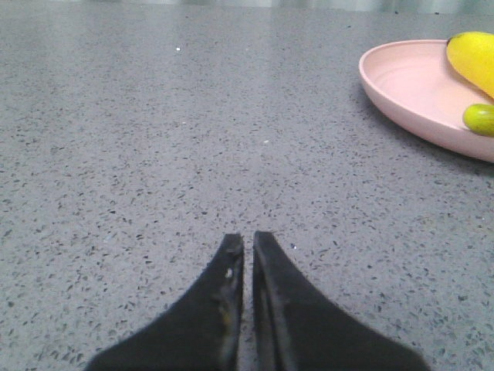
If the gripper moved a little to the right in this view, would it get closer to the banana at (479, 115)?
yes
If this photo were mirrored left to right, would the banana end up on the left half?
yes
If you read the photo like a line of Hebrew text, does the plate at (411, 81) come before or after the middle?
before
